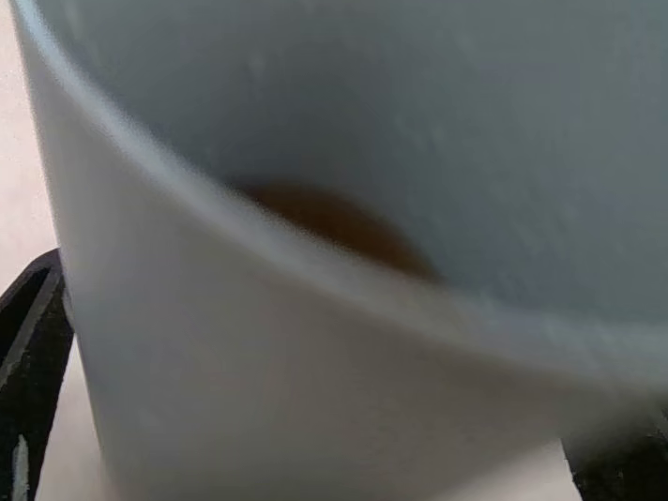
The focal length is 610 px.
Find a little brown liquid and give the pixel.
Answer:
(338,225)

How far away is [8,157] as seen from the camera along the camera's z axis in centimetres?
17.7

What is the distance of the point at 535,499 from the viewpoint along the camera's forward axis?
6.22 inches

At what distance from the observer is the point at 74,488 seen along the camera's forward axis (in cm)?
12.3

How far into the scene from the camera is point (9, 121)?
18.7 cm
